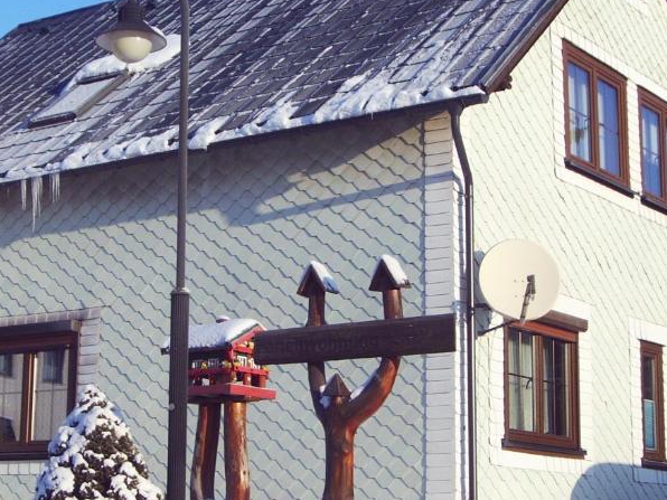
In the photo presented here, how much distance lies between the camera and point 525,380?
1351 cm

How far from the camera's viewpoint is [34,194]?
49.6 ft

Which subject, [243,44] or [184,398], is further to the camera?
[243,44]

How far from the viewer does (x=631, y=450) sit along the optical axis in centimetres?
1496

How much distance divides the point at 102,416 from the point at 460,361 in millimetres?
3125

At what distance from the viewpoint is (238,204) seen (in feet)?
46.0

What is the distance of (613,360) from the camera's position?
14.9 meters

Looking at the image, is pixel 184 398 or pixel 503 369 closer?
pixel 184 398

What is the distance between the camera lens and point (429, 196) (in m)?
12.8

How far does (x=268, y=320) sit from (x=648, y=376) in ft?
15.4

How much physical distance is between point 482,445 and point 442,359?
0.86 metres

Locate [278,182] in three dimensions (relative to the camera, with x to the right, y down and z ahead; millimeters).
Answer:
(-538, -652, 13781)

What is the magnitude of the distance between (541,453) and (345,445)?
10.5 ft

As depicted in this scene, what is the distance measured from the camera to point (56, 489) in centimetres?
1155

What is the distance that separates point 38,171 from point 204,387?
4588 mm

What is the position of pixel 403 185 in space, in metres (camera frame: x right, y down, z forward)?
(0.63, -0.59, 12.93)

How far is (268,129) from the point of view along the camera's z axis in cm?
1304

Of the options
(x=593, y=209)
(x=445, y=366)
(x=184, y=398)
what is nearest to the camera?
(x=184, y=398)

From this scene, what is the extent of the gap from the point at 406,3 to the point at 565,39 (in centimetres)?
170

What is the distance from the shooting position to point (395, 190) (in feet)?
42.6

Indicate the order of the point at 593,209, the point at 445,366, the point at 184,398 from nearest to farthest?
1. the point at 184,398
2. the point at 445,366
3. the point at 593,209

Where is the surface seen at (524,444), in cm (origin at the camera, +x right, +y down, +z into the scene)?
(176, 180, 1315)

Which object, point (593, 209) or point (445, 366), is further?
point (593, 209)
